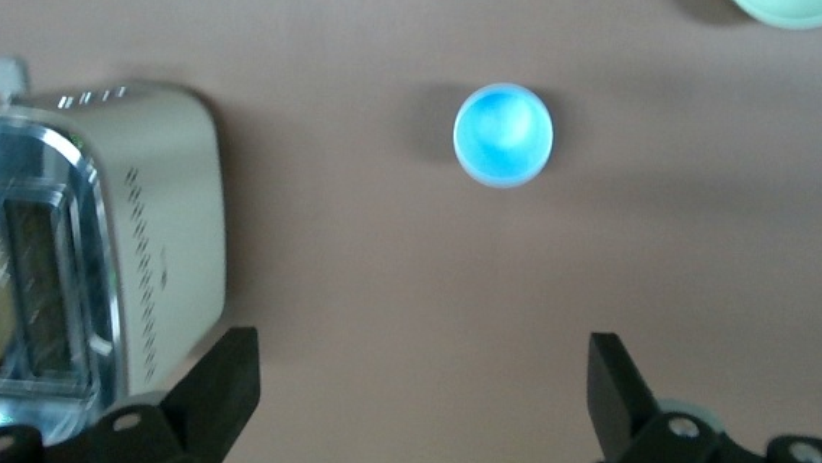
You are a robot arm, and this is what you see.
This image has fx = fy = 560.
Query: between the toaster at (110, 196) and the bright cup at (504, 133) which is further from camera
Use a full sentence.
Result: Of the toaster at (110, 196) and the bright cup at (504, 133), the more remote from the camera is the bright cup.
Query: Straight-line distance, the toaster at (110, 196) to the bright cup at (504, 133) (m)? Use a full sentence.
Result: The bright cup at (504, 133) lies at a distance from the toaster at (110, 196) of about 0.311 m.
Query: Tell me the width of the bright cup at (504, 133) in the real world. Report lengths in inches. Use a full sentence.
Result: The physical width of the bright cup at (504, 133) comes out to 3.1 in.
